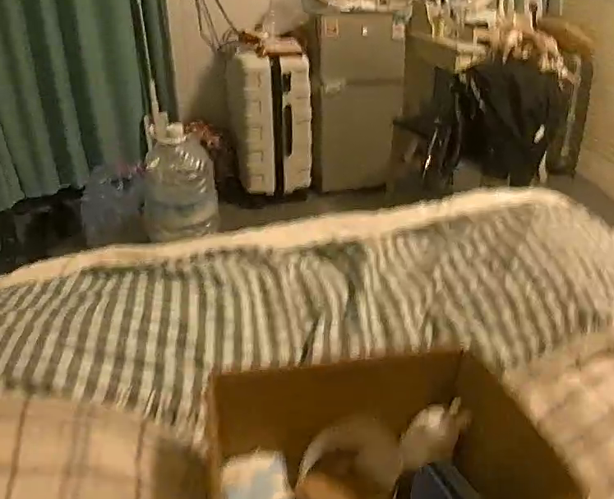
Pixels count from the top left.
The depth at the spot at pixel column 480, row 254 is 0.584 m.
The depth at the spot at pixel column 449, row 88 is 1.493 m.
From the camera's viewpoint, the farther of the spot at pixel column 198, row 341 and the spot at pixel column 323, row 268 is the spot at pixel column 323, row 268.
The distance between the lens and the spot at pixel column 196, row 339 is 0.465 m.
Of the spot at pixel column 547, row 497 and the spot at pixel column 385, row 273, the one with the larger depth is the spot at pixel column 385, row 273.
The real-world distance between the spot at pixel column 323, row 268 and the spot at pixel column 547, row 497 is approximately 0.387 m.
